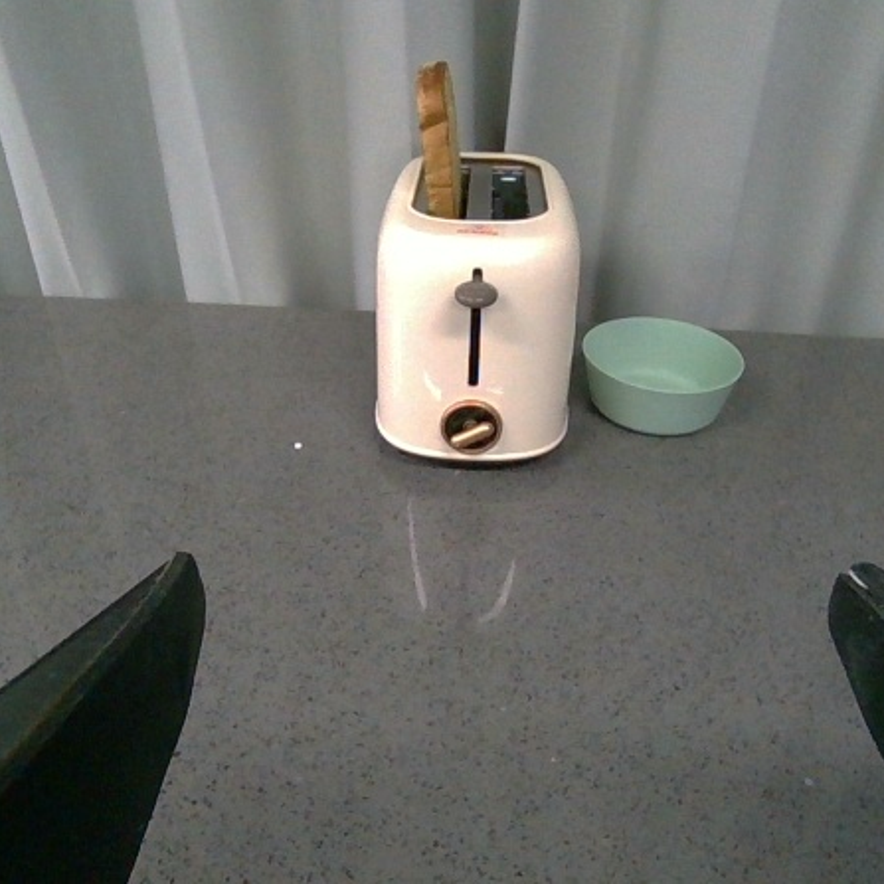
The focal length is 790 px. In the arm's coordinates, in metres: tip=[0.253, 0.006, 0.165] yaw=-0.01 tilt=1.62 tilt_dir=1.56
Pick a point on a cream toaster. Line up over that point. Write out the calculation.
Cream toaster: at (473, 289)
Spot straight below the gripper: below the picture
Offset right in the picture: about 0.012 m
Offset up in the picture: about 0.353 m
Picture right, in the arm's axes = (cos(yaw), sin(yaw)) = (cos(-0.01), sin(-0.01)) = (1.000, -0.010)
Picture up, in the arm's axes = (-sin(yaw), cos(yaw)) = (0.010, 1.000)
Move = offset right * picture right + offset up * picture up = 0.012 * (1.000, -0.010) + 0.353 * (0.010, 1.000) = (0.016, 0.353) m
Target = tip + move = (0.253, 0.006) + (0.016, 0.353) = (0.269, 0.359) m
Length of the move = sqrt(0.016^2 + 0.353^2) = 0.353 m
Already lined up (within 0.02 m)? 0.353 >= 0.02, so no
